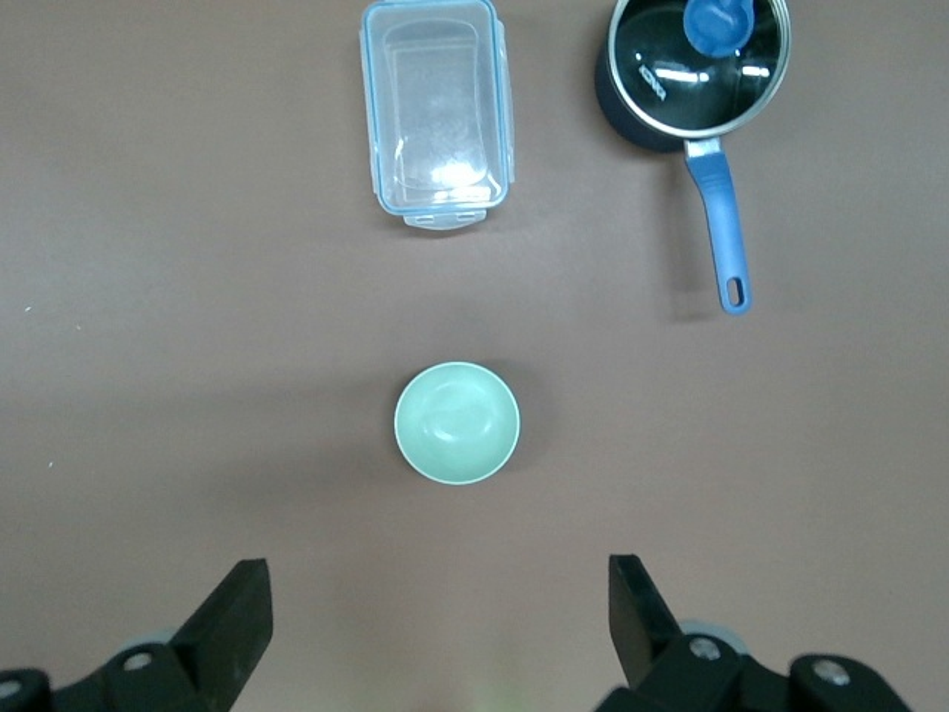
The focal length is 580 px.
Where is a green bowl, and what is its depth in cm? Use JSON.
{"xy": [457, 423], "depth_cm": 65.7}
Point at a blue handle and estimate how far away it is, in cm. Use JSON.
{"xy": [718, 211], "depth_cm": 54.7}
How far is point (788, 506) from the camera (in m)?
0.68
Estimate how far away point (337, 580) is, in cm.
68.5
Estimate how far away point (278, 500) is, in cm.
67.2
